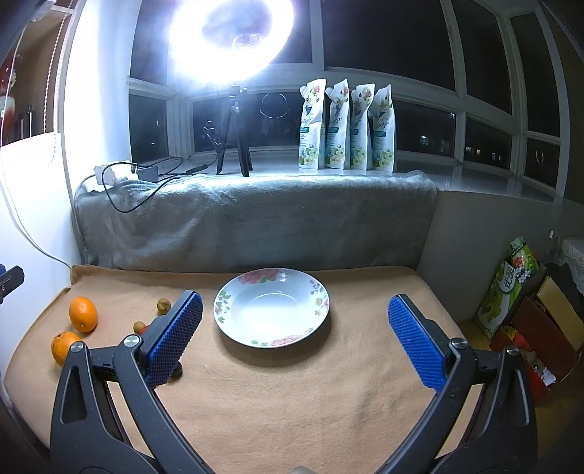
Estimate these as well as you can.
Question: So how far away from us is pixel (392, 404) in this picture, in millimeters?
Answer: 191 millimeters

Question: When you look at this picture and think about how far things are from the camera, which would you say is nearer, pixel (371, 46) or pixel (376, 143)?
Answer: pixel (376, 143)

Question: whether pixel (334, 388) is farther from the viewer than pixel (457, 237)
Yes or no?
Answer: no

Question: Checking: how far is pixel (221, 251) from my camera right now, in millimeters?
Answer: 394 millimeters

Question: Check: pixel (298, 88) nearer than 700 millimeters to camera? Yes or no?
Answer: no

